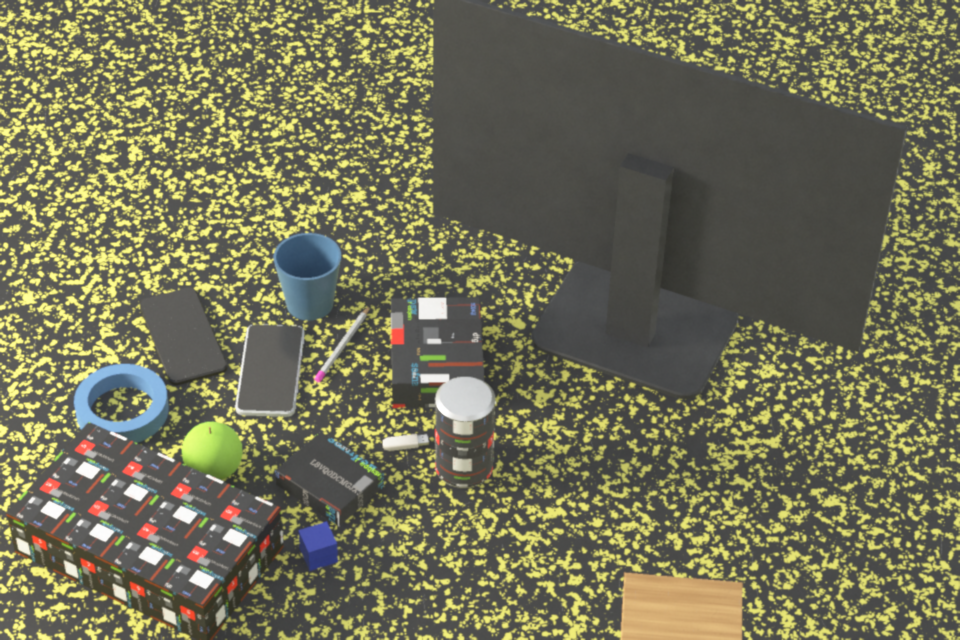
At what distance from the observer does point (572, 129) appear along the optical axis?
2.405 meters

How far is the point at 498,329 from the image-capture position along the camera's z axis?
2583mm

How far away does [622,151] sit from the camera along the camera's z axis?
2.395 meters

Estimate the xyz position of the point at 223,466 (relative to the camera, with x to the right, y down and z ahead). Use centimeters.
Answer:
(-28.7, 16.4, 237.2)

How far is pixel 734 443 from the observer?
2.461 meters

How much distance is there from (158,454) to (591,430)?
50.2cm

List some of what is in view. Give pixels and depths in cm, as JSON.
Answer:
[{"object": "monitor", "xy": [657, 192], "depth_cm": 237.6}, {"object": "box", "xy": [433, 346], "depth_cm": 250.1}]

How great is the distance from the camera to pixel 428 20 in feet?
9.863

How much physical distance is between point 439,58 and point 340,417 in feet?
1.419

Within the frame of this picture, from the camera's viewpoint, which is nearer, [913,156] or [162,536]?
[162,536]

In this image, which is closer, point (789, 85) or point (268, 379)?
point (268, 379)

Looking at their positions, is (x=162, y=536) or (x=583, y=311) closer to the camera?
(x=162, y=536)

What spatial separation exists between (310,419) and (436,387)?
0.499 feet

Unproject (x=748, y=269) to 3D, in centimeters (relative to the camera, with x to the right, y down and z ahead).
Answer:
(30.8, -5.8, 243.3)

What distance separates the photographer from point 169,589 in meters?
2.213

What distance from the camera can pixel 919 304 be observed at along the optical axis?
2.626 meters

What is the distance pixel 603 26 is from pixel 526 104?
2.068ft

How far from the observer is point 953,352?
2570 millimetres
